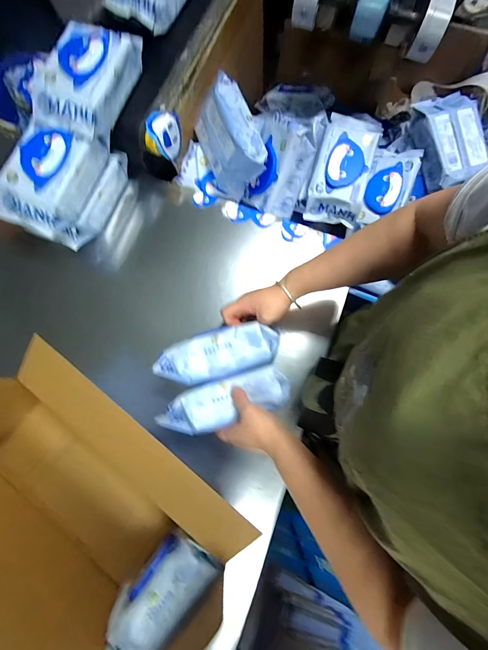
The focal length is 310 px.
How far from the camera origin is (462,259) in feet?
0.70

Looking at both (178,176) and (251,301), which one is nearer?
(251,301)

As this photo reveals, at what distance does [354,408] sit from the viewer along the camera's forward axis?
289 mm

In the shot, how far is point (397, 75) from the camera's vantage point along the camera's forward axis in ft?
5.03

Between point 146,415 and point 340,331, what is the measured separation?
0.40m

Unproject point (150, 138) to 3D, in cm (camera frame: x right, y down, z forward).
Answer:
(-17.4, -34.9, 57.1)

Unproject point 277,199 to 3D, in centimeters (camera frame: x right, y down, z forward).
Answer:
(6.8, -26.1, 63.4)

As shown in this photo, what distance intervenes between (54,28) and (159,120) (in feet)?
5.52

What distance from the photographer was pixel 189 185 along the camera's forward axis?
684 mm

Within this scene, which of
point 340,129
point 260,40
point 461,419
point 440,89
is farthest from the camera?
point 440,89

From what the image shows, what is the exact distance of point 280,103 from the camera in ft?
3.13

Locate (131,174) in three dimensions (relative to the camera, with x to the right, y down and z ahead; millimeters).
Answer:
(-250, -336, 682)

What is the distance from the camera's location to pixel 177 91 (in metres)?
0.60

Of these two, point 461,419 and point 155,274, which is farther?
point 155,274

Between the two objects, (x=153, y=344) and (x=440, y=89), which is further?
(x=440, y=89)

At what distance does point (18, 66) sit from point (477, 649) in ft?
6.97

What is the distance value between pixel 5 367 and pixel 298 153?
36.63 inches

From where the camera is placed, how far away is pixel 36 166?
51.0 centimetres

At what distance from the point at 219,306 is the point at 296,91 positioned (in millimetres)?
754

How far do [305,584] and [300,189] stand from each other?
0.90 meters

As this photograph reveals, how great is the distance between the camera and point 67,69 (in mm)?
517

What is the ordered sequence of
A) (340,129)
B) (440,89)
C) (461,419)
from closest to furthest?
(461,419) → (340,129) → (440,89)

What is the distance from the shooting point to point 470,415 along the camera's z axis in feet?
0.56
